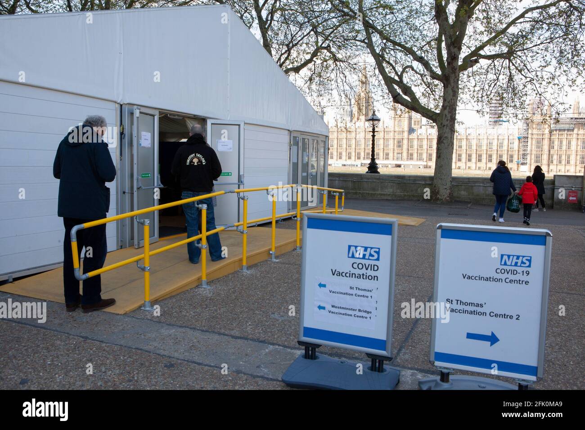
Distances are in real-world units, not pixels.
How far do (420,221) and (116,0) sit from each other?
15515 mm

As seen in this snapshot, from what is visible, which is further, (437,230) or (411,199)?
(411,199)

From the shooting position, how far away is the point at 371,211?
18.0m

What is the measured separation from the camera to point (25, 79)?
6211 millimetres

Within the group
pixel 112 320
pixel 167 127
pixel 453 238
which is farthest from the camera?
pixel 167 127

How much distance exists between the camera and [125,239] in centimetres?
812

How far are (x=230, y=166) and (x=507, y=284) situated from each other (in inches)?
301

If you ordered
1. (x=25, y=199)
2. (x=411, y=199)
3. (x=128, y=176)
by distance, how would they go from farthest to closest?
(x=411, y=199), (x=128, y=176), (x=25, y=199)

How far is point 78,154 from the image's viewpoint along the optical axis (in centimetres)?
515

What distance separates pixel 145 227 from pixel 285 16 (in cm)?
1825

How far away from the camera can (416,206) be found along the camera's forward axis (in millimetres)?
20547

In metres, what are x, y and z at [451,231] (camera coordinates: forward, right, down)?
(3.71, 1.15, 0.12)

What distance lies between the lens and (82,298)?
211 inches

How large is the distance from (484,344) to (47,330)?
3.92m

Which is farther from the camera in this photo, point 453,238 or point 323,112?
point 323,112

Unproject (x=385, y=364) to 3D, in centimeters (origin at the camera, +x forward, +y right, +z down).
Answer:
(442, 81, 130)

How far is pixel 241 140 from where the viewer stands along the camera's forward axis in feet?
34.8

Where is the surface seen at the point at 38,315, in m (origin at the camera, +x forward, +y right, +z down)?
(5.30, -2.65, 1.04)

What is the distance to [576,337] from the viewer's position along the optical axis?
5.17 m

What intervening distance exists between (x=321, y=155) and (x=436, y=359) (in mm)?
12794

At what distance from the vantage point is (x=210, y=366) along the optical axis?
4230 mm

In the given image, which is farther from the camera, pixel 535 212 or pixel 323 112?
pixel 323 112

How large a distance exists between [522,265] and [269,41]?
21.6 metres
